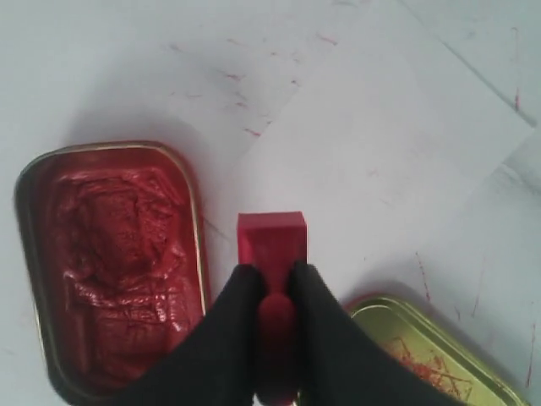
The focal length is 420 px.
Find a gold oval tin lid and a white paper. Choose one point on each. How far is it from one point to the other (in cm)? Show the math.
Gold oval tin lid: at (395, 325), depth: about 22.9 cm
White paper: at (384, 144), depth: about 21.5 cm
Offset across the image: about 9.8 cm
Depth offset = 22.9 - 21.5 = 1.4 cm
Distance = sqrt(offset across the image^2 + depth offset^2) = sqrt(9.8^2 + 1.4^2) = 9.9 cm
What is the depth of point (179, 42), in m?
0.207
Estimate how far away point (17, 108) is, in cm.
21.2
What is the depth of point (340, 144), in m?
0.215
